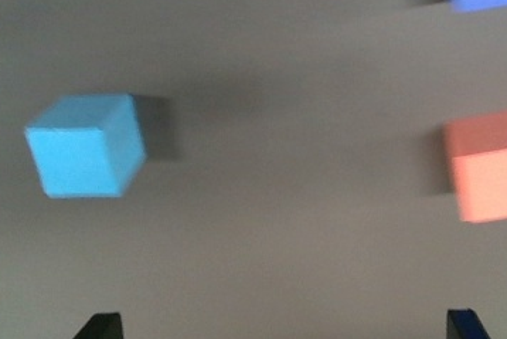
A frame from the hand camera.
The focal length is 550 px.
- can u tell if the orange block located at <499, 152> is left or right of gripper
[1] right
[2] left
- 1
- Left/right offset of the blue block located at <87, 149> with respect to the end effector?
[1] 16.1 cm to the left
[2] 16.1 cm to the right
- 1
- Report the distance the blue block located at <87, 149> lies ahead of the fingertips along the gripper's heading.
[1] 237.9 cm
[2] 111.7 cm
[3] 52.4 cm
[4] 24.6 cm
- 4
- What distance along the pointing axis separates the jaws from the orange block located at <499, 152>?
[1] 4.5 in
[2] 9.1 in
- 2
